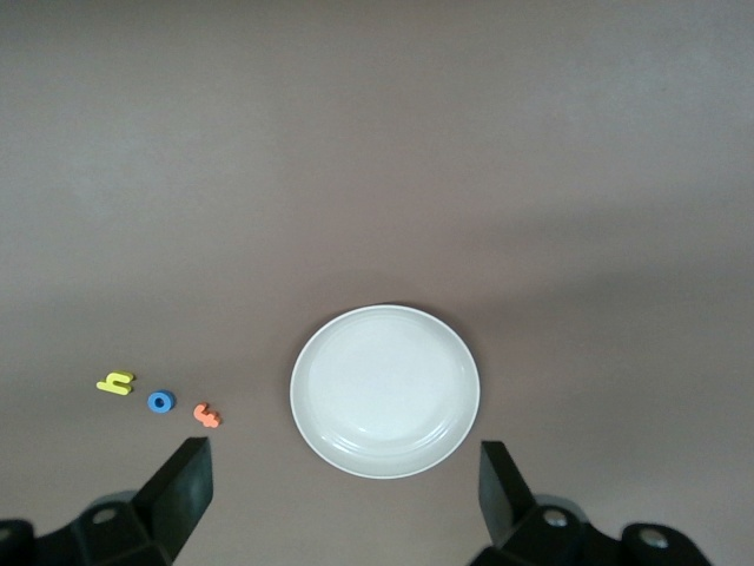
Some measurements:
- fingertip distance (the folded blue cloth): folded blue cloth not found
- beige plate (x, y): [387, 390]
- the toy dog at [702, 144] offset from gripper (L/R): can't see any toy dog
